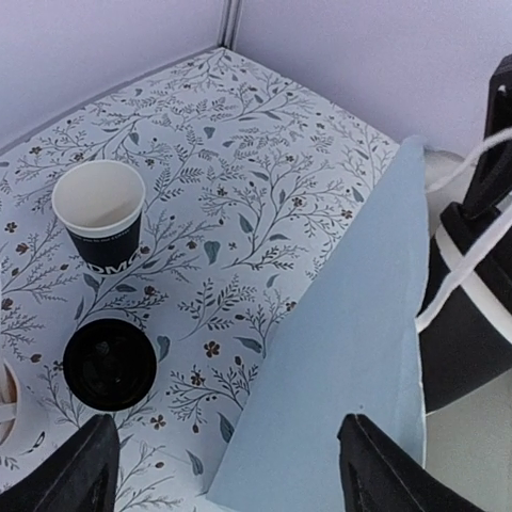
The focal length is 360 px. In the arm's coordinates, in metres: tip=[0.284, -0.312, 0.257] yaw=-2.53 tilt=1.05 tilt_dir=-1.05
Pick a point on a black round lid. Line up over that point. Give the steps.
Black round lid: pixel (109, 357)
Where the gripper would land: (184, 458)
Offset right in the picture ~ -0.079 m
Offset up in the picture ~ 0.092 m
Picture right, in the arm's axes = (cos(yaw), sin(yaw)) = (cos(-2.53), sin(-2.53)) = (-0.819, -0.574)
Picture up, in the arm's axes = (-sin(yaw), cos(yaw)) = (0.574, -0.819)
Move = offset right * picture right + offset up * picture up = -0.079 * (-0.819, -0.574) + 0.092 * (0.574, -0.819) = (0.118, -0.030) m
New position = tip + move = (0.284, -0.312) + (0.118, -0.030) = (0.402, -0.342) m
Length of the move = sqrt(0.118**2 + (-0.030)**2) = 0.122 m
Lined up before moving (within 0.02 m)? 0.122 >= 0.02, so no
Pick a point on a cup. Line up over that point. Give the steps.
Cup: pixel (97, 197)
Where the gripper would land: (184, 458)
Offset right in the picture ~ -0.109 m
Offset up in the picture ~ 0.235 m
Picture right, in the arm's axes = (cos(yaw), sin(yaw)) = (cos(-2.53), sin(-2.53)) = (-0.819, -0.574)
Picture up, in the arm's axes = (-sin(yaw), cos(yaw)) = (0.574, -0.819)
Move = offset right * picture right + offset up * picture up = -0.109 * (-0.819, -0.574) + 0.235 * (0.574, -0.819) = (0.224, -0.130) m
New position = tip + move = (0.284, -0.312) + (0.224, -0.130) = (0.508, -0.442) m
Length of the move = sqrt(0.224**2 + (-0.130)**2) = 0.259 m
Lined up before moving (within 0.02 m)? 0.259 >= 0.02, so no
